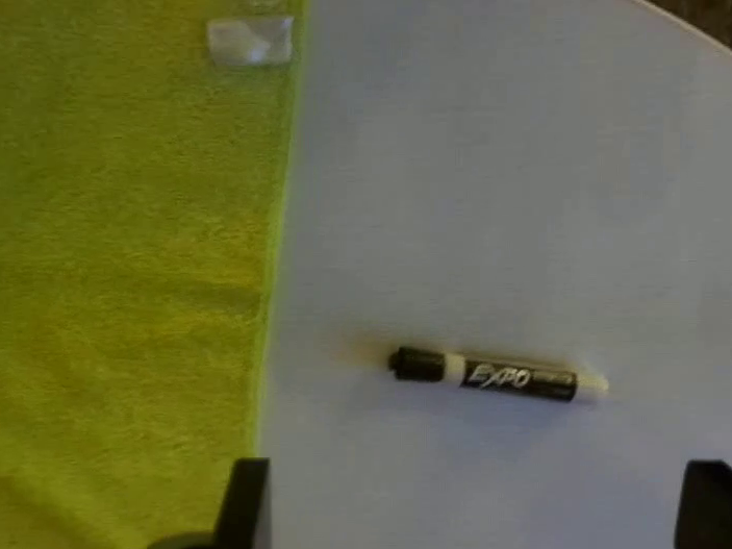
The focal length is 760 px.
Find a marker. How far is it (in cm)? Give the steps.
Location: (420, 365)
Edges: (388, 361), (607, 390)
Size in the image = sqrt((607 - 388)**2 + (390 - 361)**2) = 221 px
Actual size ~ 12.9 cm
Depth = focal length * actual size / size in the image = 760 * 12.9 / 221 = 44.4 cm
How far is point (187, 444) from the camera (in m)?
0.419
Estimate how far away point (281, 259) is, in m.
0.384
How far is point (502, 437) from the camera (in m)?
0.439
